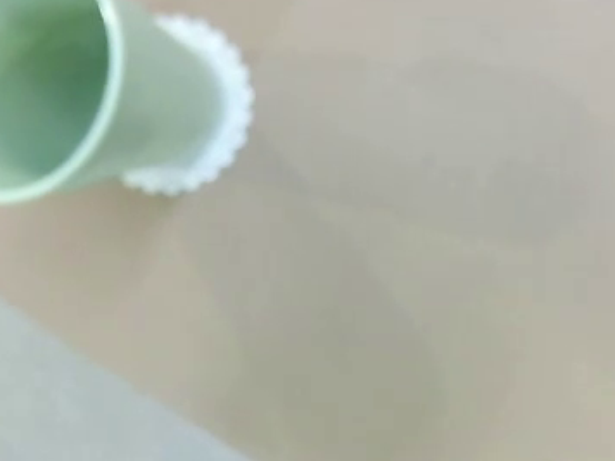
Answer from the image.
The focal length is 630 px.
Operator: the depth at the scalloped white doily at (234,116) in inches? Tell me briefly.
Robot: Estimated at 12.1 inches.
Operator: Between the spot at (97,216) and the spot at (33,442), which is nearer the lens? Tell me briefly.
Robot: It's the spot at (97,216).
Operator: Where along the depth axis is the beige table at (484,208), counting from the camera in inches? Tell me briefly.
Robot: 12.1 inches, roughly.
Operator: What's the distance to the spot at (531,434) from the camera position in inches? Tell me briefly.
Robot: Roughly 13.0 inches from the viewpoint.
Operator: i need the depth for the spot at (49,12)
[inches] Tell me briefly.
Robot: Maybe 8.4 inches.
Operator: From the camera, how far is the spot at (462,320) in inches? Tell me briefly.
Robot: Approximately 12.7 inches.
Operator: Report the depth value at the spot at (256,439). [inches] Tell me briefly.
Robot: Roughly 13.4 inches.
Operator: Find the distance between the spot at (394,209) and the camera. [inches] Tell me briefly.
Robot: It's 12.5 inches away.
